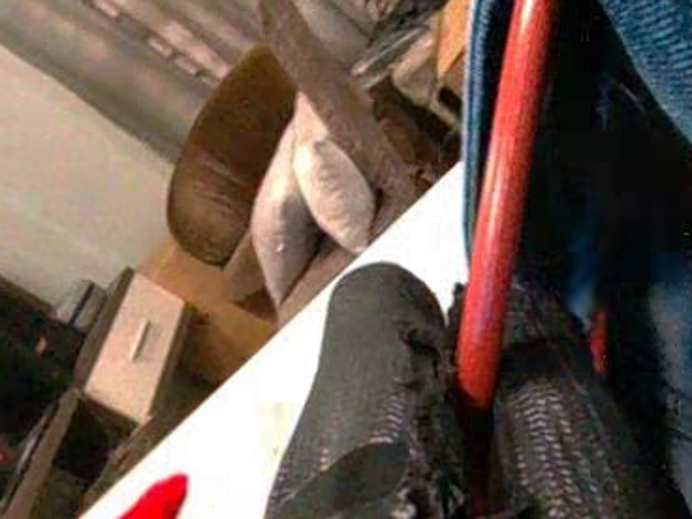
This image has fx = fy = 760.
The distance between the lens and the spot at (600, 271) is 11 cm.
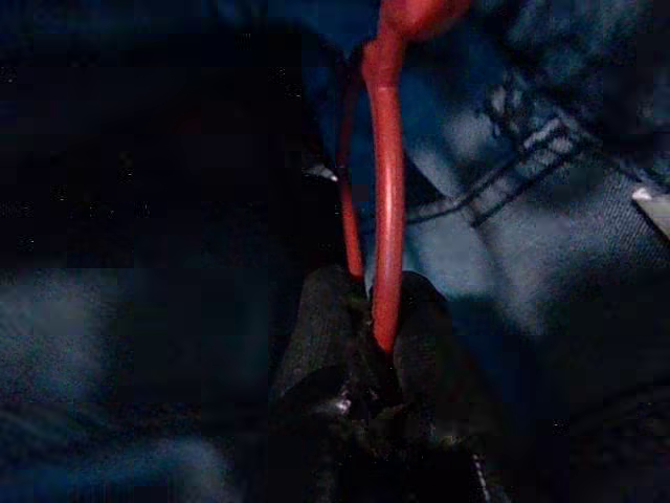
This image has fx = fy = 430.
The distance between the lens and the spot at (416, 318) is 7 cm.
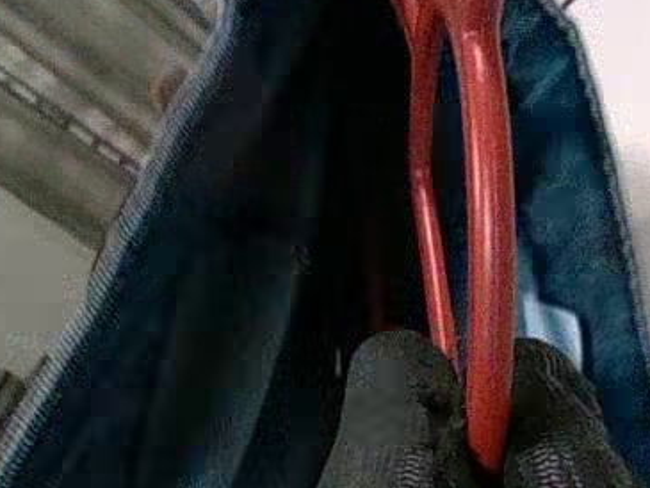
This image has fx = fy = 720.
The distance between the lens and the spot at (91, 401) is 12 cm.
